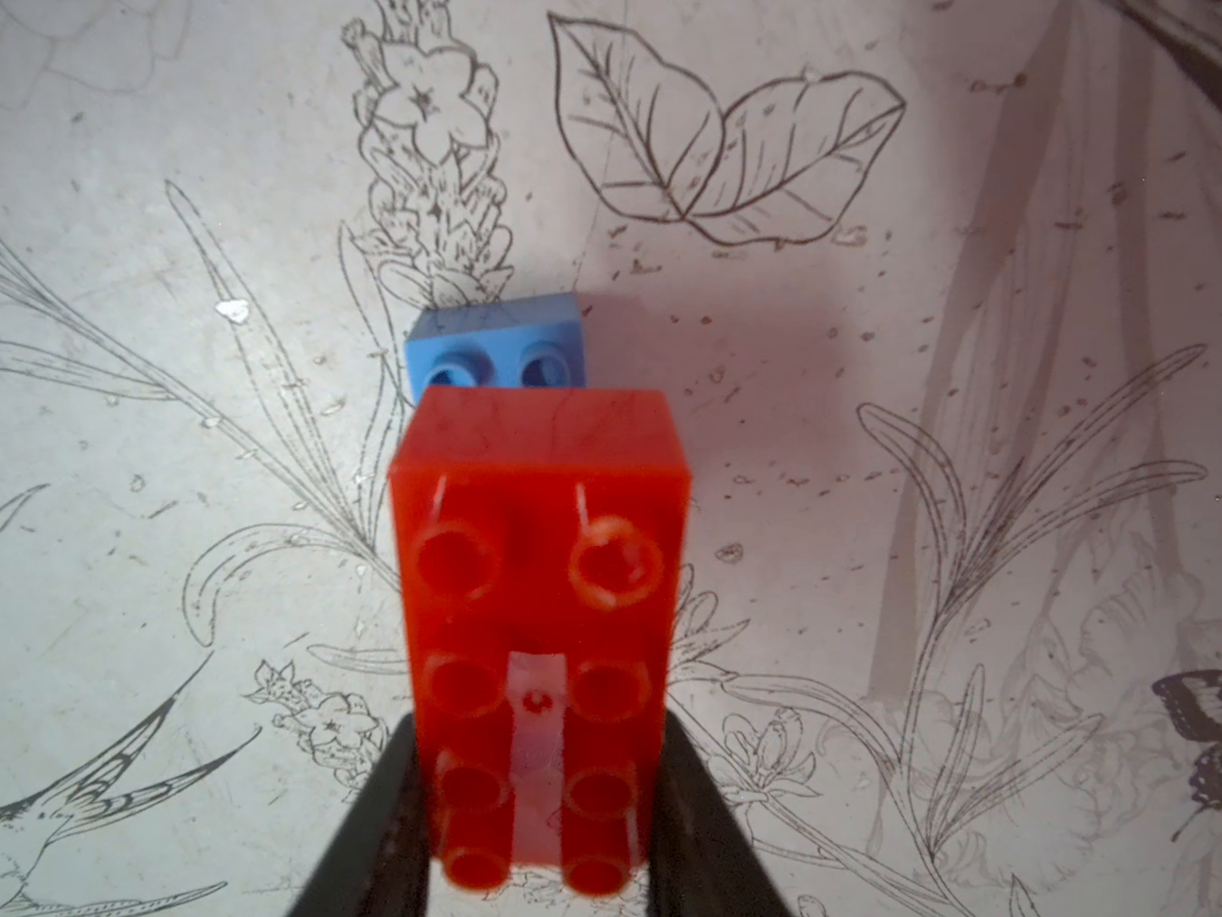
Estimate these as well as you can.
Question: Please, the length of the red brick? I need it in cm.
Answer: Approximately 6.0 cm.

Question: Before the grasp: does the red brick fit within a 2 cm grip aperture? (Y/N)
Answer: N.

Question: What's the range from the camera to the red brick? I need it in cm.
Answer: Approximately 6.6 cm.

